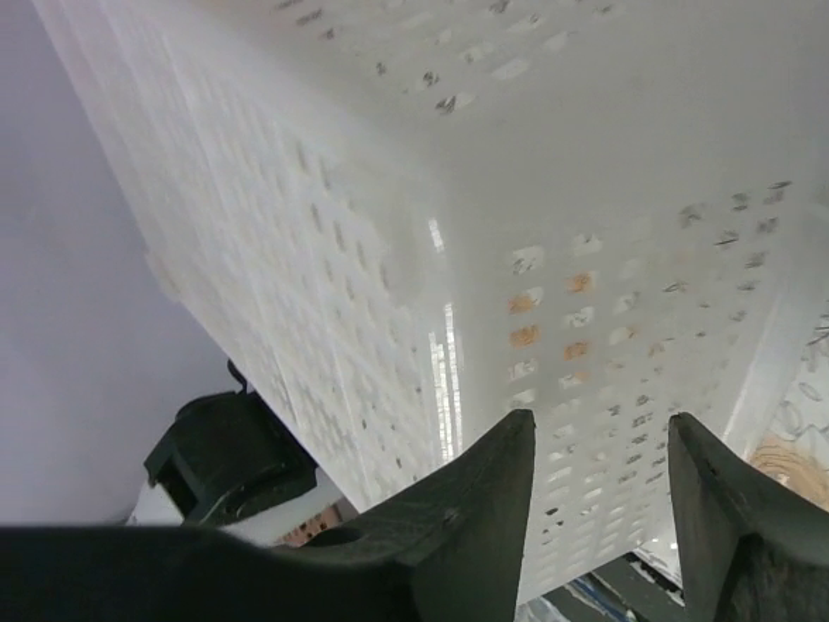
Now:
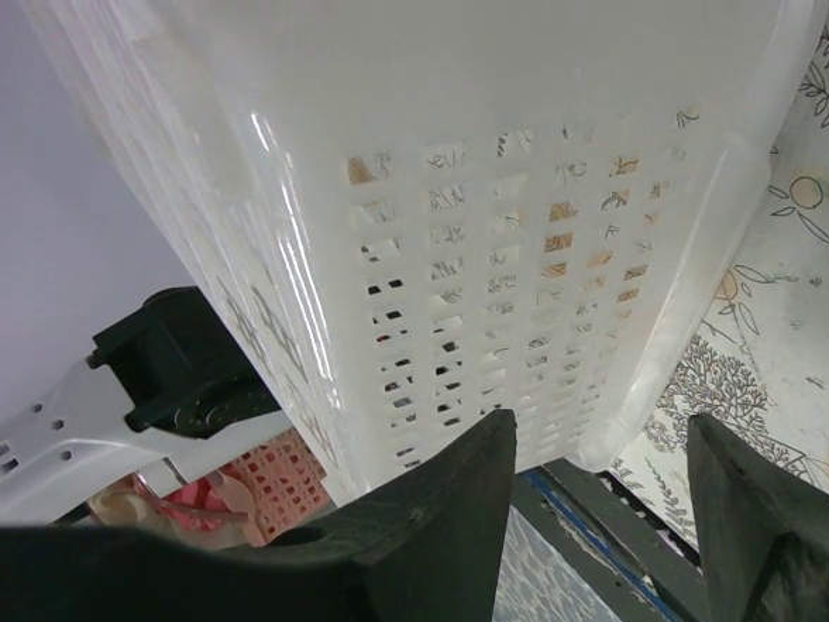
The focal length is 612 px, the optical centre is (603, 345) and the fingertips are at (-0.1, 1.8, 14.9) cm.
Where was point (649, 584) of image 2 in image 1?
[632, 618]
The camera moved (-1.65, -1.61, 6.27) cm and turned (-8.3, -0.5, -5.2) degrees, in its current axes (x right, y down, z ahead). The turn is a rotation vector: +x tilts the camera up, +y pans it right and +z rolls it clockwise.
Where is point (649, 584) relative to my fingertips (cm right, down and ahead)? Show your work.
Match in image 1: (632, 618)
Lens distortion: small
Without the rotation = (632, 618) rotated by (8.3, 0.5, 5.2) degrees = (616, 519)
Shift in y = 519 − 584 = -65 px
Pixels from centre = 519 − 345 = 174 px
Depth = (focal length × move down − pixels from centre × move ahead) / shift = (612 × (-1.61) − 174 × 6.27) / (-65) = (-985.32 − 1090.98) / (-65) = -2076.3 / (-65) = 31.9 cm
Right of the camera = (x − centre x) × depth / focal length = (649 − 603) × 31.9 / 612 = 2.4 cm
Down from the camera = (y − centre y) × depth / focal length = (584 − 345) × 31.9 / 612 = 12.5 cm
Offset = (right, down, depth) − fingertips = (2.4, 12.5, 31.9) − (-0.1, 1.8, 14.9) = (2.5, 10.7, 17.0) cm
If I closed now, would that point be between the fingertips? no
